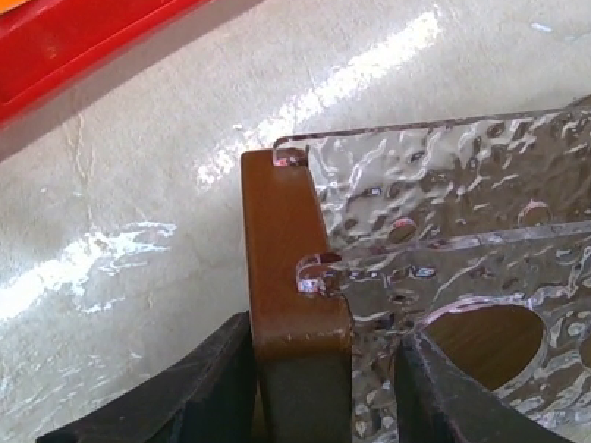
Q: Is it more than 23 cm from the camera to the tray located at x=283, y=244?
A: No
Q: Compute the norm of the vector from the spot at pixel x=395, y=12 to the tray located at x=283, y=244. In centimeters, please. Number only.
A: 14.9
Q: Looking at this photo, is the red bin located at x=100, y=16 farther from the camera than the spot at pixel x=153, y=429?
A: Yes
